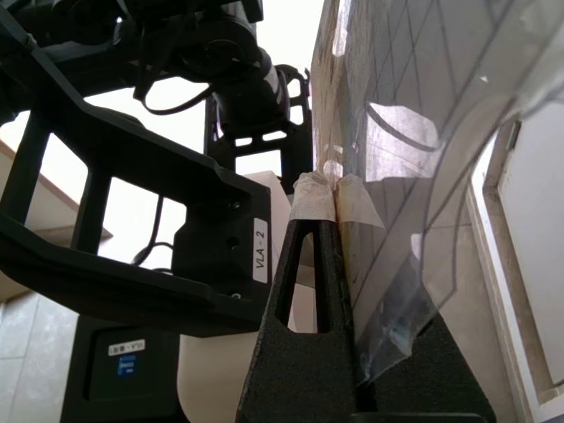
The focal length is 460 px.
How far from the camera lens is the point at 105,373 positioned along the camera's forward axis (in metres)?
0.479

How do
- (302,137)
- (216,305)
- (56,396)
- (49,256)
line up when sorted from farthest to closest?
(56,396)
(302,137)
(216,305)
(49,256)

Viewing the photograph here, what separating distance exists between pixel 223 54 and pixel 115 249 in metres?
1.208

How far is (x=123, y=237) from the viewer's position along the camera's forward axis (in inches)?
61.78

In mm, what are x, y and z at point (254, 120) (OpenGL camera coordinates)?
(-35, 117, -588)

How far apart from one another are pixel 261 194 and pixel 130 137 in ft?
0.289

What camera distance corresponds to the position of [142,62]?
0.484 metres

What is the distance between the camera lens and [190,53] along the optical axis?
19.39 inches

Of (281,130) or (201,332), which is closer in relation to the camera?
(201,332)

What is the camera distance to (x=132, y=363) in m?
0.473

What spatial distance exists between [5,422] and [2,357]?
0.211 meters

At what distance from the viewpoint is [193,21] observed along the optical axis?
46.5 centimetres

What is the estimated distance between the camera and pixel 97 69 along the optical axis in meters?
0.499

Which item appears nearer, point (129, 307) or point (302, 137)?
point (129, 307)

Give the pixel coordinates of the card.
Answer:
(410, 93)

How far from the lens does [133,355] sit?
477 millimetres

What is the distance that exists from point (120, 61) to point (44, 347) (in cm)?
126.1

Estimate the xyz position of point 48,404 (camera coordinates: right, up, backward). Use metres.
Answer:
(-0.675, -0.556, -1.345)
